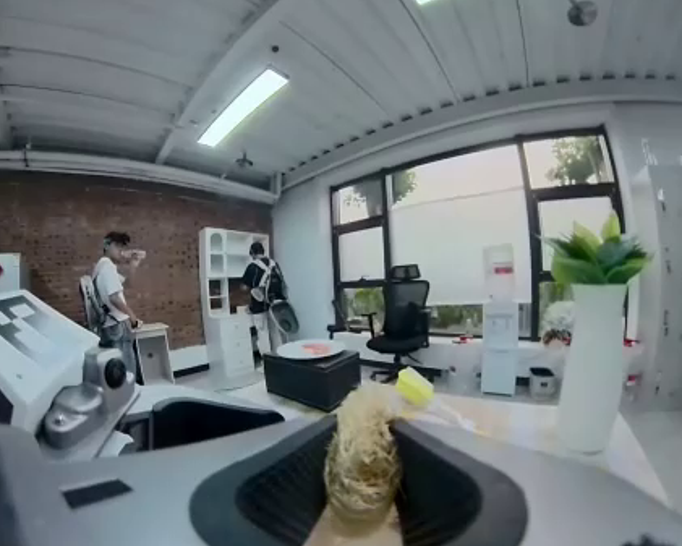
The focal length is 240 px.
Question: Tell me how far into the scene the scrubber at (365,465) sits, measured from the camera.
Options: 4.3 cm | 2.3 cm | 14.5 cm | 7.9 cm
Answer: 7.9 cm

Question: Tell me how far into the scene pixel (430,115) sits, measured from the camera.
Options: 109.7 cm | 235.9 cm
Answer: 235.9 cm

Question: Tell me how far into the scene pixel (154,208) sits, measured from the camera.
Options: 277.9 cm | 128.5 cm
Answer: 277.9 cm

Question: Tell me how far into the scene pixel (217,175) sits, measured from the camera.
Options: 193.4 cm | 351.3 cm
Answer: 351.3 cm

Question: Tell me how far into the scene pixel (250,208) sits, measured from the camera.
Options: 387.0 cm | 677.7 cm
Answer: 387.0 cm

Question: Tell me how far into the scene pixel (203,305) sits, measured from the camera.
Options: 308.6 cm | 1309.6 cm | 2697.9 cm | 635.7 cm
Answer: 308.6 cm

